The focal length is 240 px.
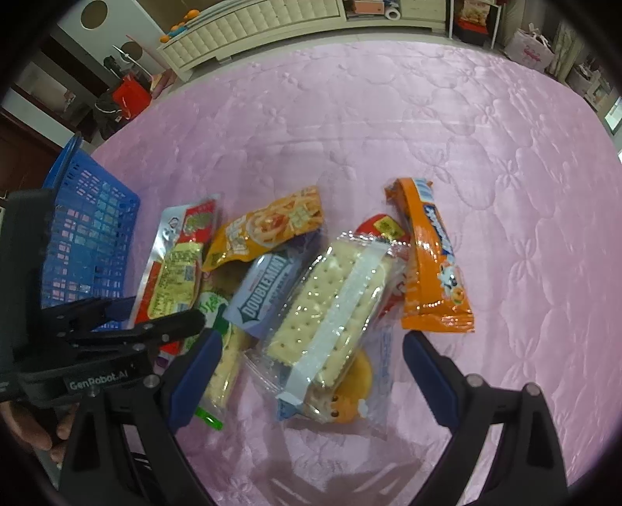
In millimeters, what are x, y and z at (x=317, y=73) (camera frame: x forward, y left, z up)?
(203, -6, 212)

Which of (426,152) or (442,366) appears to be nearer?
(442,366)

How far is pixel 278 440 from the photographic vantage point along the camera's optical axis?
135 millimetres

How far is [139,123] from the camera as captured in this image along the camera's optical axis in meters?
0.30

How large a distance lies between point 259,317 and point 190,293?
0.07 metres

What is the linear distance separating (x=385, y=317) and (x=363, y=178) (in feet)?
0.32

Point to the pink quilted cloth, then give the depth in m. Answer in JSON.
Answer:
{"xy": [447, 129], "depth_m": 0.153}

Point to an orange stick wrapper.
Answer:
[432,261]

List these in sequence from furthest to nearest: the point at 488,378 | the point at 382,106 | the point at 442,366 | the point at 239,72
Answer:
the point at 239,72 > the point at 382,106 > the point at 488,378 > the point at 442,366

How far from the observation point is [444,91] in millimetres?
161

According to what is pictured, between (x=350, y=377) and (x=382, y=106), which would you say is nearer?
(x=350, y=377)

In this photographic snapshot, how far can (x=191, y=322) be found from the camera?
5.55 inches

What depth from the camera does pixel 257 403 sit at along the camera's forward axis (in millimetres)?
145

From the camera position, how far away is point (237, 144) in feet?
0.66

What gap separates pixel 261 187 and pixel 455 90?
21.8 centimetres

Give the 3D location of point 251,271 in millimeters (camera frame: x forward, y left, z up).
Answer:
(141, 37, -5)

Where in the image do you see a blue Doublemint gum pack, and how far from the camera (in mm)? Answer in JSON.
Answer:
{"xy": [268, 288], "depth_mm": 137}

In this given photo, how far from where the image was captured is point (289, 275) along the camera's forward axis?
141 millimetres

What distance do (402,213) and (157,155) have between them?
30.0cm

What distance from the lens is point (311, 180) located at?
6.76 inches
